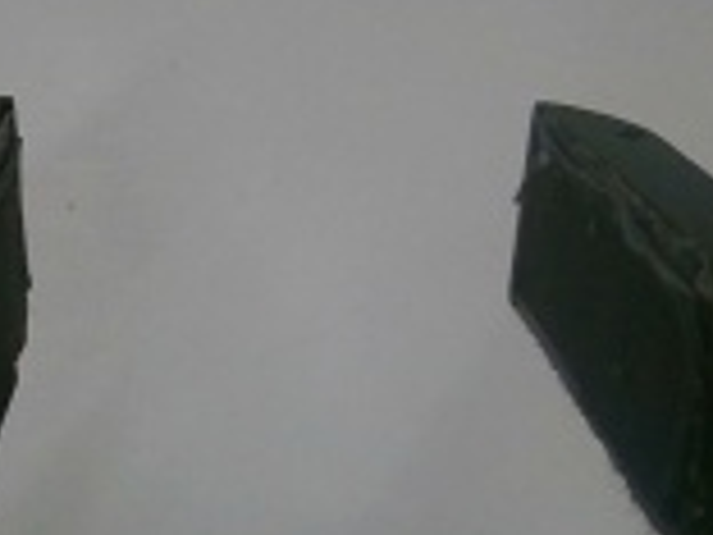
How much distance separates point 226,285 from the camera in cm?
18.8

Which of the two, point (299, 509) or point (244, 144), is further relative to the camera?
point (244, 144)

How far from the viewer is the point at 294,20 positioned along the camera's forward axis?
0.21 m

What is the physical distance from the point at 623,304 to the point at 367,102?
128 mm

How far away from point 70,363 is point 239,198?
0.05m

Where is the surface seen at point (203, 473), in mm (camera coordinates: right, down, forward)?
(-27, 36, 175)

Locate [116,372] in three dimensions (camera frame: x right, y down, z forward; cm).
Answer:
(-4.3, 1.9, 17.5)

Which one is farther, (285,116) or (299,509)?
(285,116)

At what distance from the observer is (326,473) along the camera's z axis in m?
0.18

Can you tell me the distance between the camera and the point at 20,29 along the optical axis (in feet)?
0.62

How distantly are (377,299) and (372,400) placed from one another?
0.02m

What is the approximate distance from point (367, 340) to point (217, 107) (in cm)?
5.6

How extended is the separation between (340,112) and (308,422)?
66 millimetres

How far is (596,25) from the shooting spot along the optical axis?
242mm

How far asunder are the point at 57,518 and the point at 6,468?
12mm

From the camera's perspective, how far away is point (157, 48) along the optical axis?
0.20 metres

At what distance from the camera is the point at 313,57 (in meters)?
0.21

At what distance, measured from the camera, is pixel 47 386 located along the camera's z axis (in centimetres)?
17.0

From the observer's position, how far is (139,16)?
0.657 feet

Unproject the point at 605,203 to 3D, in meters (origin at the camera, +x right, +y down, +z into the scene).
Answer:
(0.022, -0.006, 0.095)
